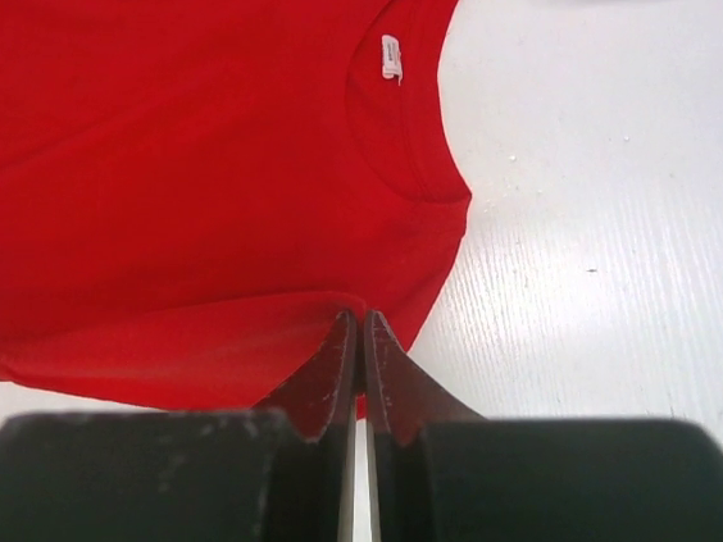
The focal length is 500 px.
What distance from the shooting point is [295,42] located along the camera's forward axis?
31.4 cm

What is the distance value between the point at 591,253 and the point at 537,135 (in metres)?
0.08

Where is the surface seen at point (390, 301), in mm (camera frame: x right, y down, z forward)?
(17, 18, 303)

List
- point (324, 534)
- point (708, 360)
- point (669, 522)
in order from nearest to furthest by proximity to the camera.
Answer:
point (669, 522) → point (324, 534) → point (708, 360)

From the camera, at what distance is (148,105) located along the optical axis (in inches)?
12.60

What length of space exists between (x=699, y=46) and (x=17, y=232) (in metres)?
0.45

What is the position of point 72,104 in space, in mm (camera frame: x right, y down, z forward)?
(-191, -110, 327)

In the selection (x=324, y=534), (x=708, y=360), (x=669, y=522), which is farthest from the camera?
(x=708, y=360)

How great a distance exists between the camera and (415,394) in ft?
0.28

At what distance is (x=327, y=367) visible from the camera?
10.0 cm

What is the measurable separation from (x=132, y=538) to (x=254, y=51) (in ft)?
1.09

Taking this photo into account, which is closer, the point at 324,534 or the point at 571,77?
the point at 324,534

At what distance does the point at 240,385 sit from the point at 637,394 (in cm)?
23.7

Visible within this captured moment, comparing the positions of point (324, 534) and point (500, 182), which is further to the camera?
point (500, 182)

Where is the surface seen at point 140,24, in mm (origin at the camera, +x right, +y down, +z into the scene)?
(-146, -163, 326)

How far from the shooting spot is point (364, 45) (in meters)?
0.31

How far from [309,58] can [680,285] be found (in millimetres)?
267

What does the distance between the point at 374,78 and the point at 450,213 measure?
0.10m

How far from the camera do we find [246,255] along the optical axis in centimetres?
31.1

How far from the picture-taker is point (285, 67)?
12.36 inches

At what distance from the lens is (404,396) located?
0.278 ft

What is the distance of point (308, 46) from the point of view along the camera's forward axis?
31.3 centimetres
